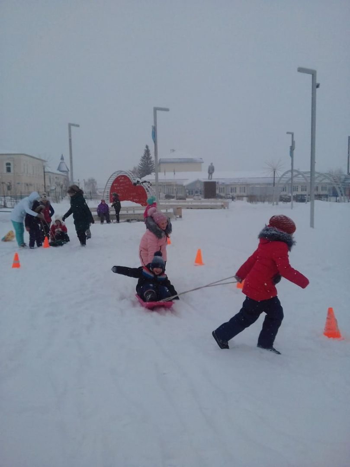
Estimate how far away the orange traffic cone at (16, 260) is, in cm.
849.2
